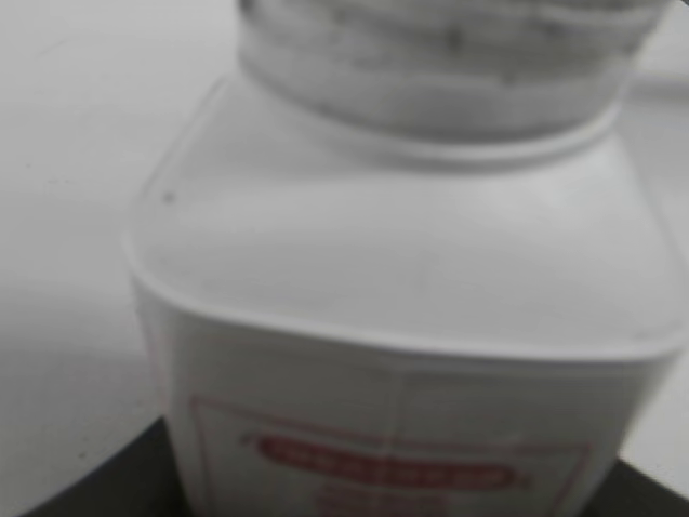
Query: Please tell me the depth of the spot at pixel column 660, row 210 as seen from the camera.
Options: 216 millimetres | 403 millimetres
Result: 216 millimetres
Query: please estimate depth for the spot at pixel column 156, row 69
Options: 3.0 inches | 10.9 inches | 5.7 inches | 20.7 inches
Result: 10.9 inches
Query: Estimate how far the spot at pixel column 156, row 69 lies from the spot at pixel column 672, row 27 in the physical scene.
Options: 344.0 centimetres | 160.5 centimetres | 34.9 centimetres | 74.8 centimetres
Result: 34.9 centimetres
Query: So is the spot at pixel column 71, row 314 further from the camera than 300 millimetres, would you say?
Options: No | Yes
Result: No
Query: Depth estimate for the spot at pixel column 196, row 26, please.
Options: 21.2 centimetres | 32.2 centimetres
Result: 32.2 centimetres
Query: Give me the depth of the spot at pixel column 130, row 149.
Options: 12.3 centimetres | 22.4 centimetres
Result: 22.4 centimetres
